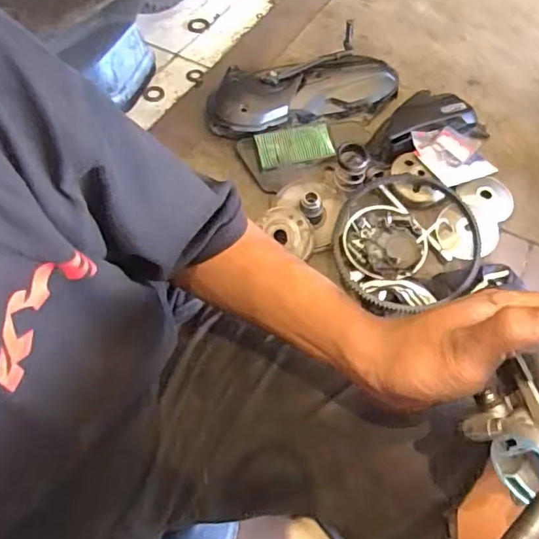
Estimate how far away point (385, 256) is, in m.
0.95
